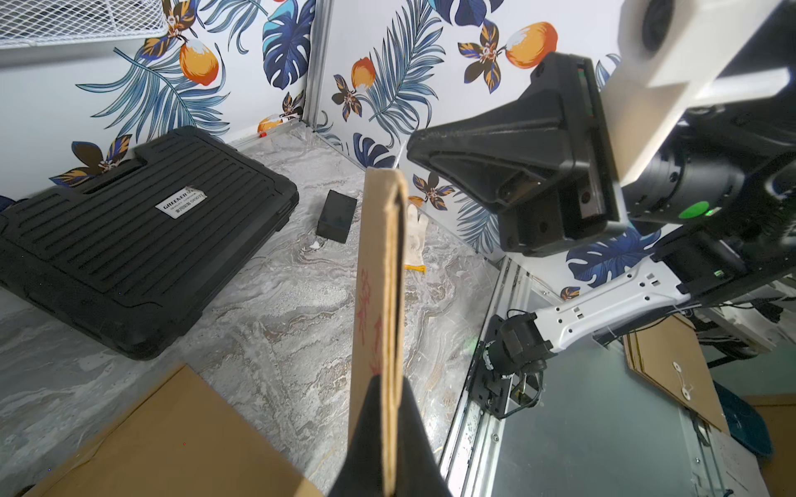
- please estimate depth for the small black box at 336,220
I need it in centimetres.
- 62.3 centimetres.
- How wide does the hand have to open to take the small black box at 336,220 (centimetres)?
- 6.9 centimetres.
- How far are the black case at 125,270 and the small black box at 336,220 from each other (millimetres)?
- 349 millimetres.
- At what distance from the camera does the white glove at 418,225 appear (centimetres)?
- 75.3 centimetres.
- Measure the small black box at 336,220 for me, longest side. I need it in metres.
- 0.112 metres.
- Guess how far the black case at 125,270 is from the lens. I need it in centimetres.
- 37.8 centimetres.
